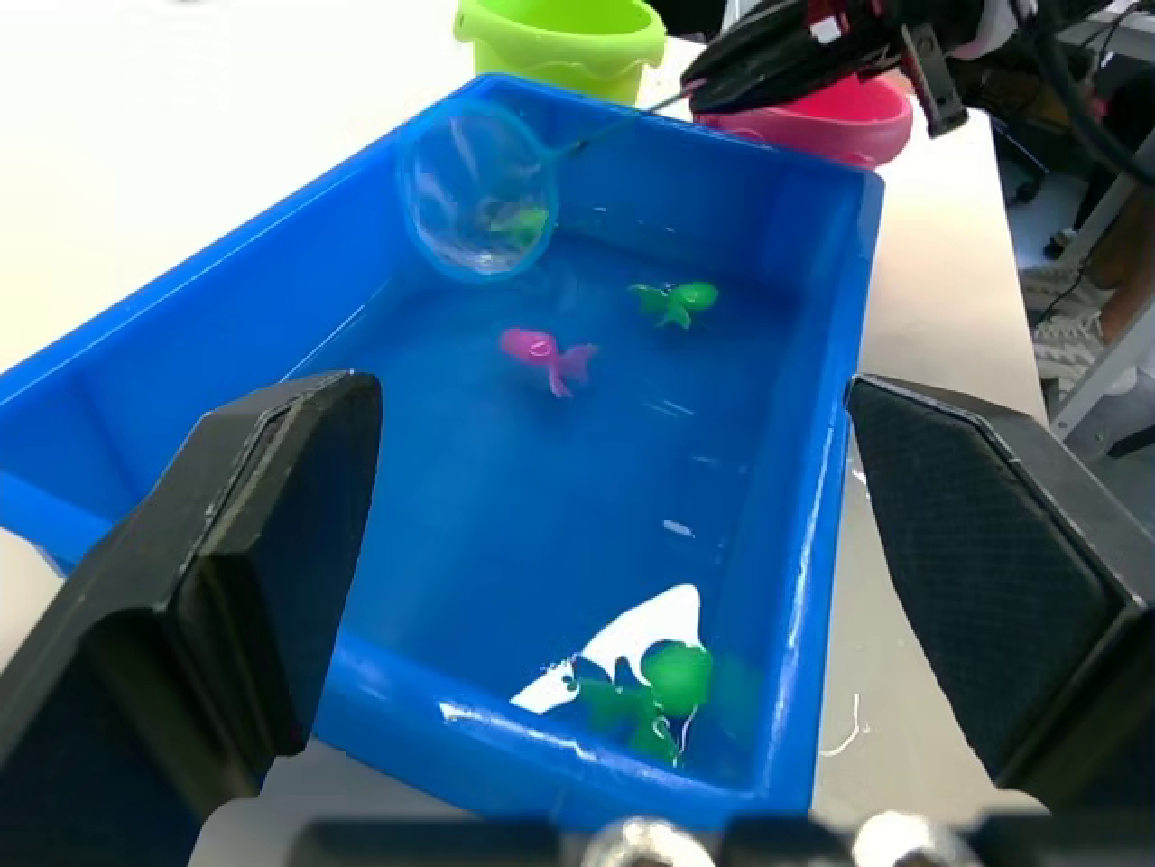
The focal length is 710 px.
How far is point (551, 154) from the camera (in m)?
0.310
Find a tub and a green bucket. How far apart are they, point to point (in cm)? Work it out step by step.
Tub: at (822, 454), depth ≈ 17.3 cm
Green bucket: at (556, 37), depth ≈ 33.3 cm
Difference across the image ≈ 20.5 cm
Depth difference = 33.3 - 17.3 = 16.0 cm
Distance = √(difference across the image² + depth difference²) = √(20.5² + 16.0²) = 26.0 cm
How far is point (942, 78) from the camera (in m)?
0.289
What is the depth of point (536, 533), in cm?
22.7
